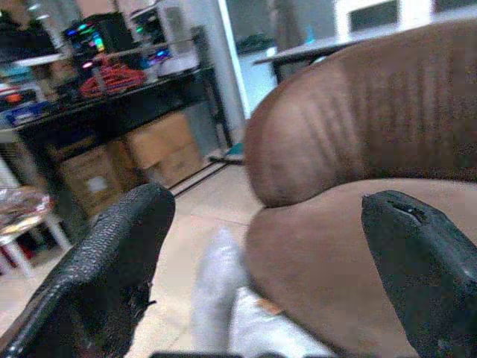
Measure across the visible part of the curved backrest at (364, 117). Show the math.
True span ≈ 37.4 cm
Edge pixels: (355, 45), (372, 178)
Apparent span = √((372 - 355)² + (178 - 45)²) = 134 px
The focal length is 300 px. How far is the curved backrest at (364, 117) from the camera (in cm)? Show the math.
Depth = focal length · true span / apparent span = 300 · 37.4 / 134 = 83.7 cm
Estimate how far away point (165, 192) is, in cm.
9.7
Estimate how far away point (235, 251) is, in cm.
71.5
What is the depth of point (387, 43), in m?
0.797
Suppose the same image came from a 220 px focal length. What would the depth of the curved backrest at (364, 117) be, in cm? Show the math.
Depth = focal length · true span / apparent span = 220 · 37.4 / 134 = 61.4 cm
